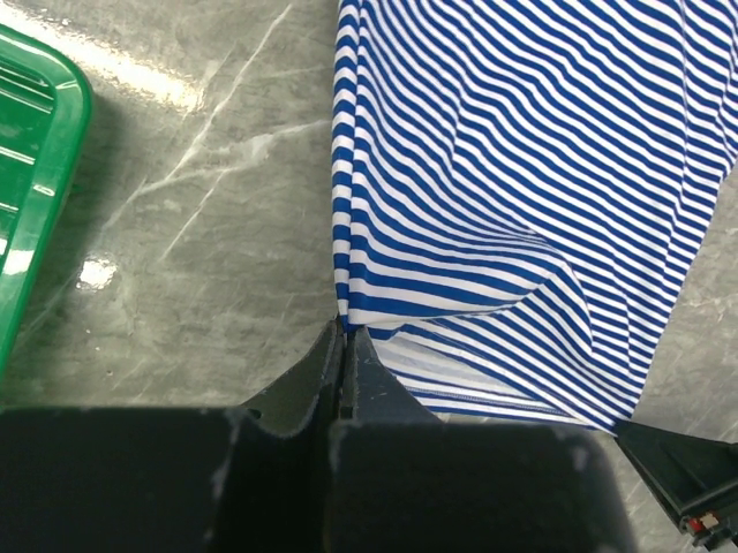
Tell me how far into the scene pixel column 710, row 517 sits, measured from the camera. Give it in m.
0.321 m
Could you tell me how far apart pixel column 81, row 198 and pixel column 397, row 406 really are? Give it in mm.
214 mm
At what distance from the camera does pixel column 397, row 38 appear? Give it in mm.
245 mm
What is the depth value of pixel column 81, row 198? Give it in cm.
22.2 cm
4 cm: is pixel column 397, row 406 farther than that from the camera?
yes
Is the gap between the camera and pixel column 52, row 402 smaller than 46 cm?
yes
